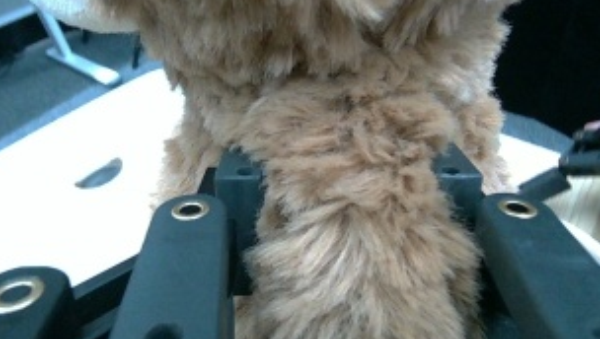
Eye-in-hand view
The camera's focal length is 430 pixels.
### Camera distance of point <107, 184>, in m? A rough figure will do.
0.41 m

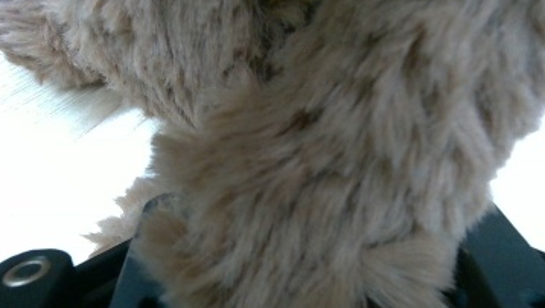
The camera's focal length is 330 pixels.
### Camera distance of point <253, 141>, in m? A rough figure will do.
0.06 m

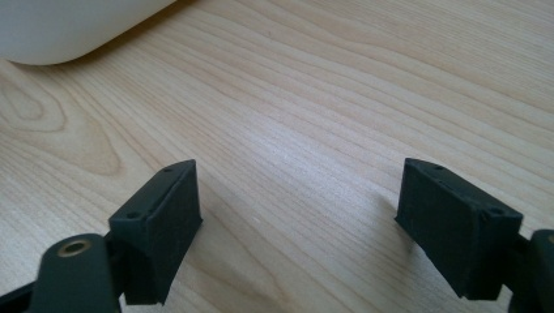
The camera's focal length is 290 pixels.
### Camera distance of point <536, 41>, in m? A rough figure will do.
0.16 m

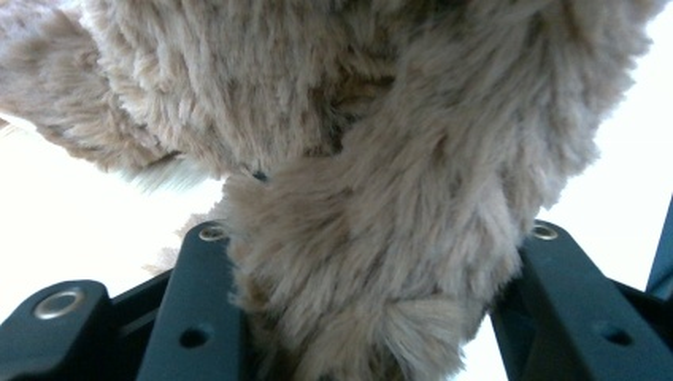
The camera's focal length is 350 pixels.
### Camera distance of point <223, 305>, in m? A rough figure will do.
0.06 m

